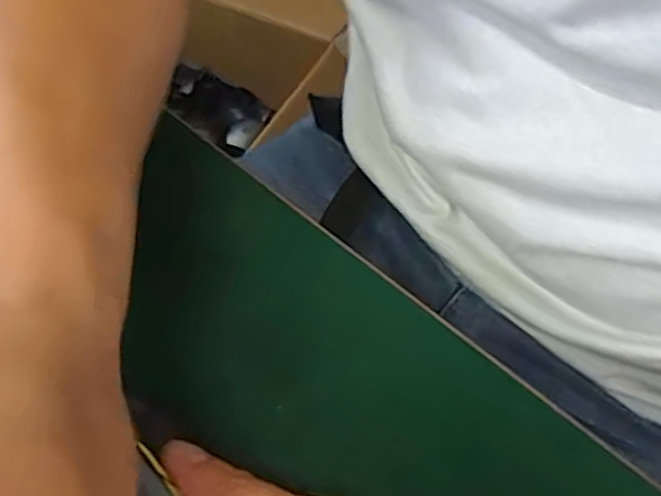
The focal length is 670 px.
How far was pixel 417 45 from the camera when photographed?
345 mm

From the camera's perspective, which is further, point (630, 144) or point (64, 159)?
point (630, 144)

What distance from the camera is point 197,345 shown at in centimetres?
26.9

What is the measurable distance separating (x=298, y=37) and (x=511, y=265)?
1.853ft

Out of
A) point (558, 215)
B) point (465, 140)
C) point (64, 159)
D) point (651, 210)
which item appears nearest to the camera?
point (64, 159)

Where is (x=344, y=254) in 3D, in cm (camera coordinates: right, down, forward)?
(0.6, 0.3, 30.4)

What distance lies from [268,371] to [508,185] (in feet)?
0.422

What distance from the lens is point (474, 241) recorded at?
34.2cm

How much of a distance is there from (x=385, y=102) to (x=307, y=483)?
206mm

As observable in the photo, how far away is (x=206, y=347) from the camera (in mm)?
269

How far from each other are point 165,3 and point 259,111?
661mm

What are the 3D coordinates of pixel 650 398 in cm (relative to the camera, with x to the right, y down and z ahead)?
(16.3, 7.7, 33.7)

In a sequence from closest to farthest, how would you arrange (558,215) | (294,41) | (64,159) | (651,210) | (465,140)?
1. (64,159)
2. (651,210)
3. (558,215)
4. (465,140)
5. (294,41)

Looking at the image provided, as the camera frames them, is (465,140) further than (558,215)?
Yes

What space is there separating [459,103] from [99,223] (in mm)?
172

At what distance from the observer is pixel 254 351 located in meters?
0.274

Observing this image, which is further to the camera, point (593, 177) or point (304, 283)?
point (304, 283)

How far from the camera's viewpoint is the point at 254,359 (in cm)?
27.2

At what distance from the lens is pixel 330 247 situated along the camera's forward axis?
30.4cm

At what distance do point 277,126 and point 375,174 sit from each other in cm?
41.5

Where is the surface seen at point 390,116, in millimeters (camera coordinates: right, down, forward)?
(31, -67, 357)

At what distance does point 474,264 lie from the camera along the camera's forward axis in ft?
1.127

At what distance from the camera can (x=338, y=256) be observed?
0.995 feet
